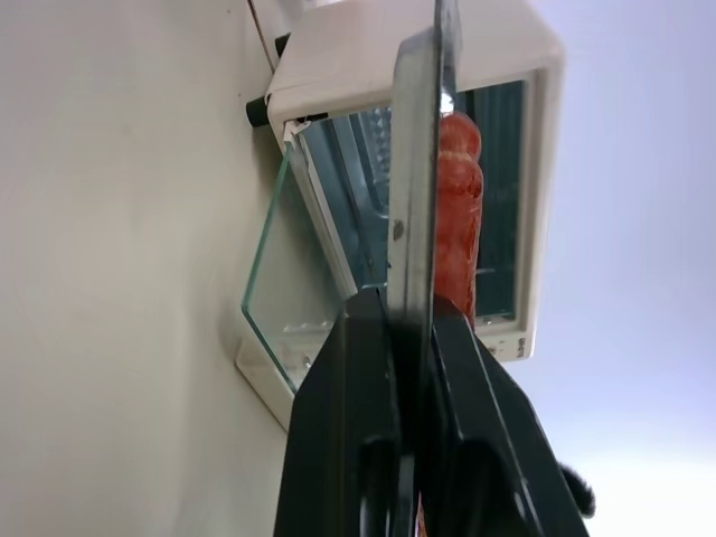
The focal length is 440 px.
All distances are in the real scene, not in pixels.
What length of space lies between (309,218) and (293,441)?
0.280 meters

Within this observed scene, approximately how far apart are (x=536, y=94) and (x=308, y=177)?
0.156 m

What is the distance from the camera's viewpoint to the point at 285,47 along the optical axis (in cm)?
31.9

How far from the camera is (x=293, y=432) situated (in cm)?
6.1

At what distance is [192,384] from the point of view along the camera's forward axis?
0.626 feet

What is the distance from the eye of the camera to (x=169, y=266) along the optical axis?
0.606ft

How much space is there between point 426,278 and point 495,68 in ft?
0.721

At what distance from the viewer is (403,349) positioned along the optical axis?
0.067 metres

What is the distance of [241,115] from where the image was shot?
0.264 metres

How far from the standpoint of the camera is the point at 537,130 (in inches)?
10.60

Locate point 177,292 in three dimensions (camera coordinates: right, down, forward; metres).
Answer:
(-0.077, 0.010, 0.188)

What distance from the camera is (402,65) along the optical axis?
2.83 inches

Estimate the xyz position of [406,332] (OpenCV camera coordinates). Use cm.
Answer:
(0.7, 1.0, 6.7)

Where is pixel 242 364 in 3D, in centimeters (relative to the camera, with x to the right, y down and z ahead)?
(-5.9, 4.9, 22.7)

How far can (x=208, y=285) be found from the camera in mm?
211

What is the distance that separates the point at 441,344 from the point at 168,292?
14.6cm

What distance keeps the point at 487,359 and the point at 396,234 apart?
0.024 metres
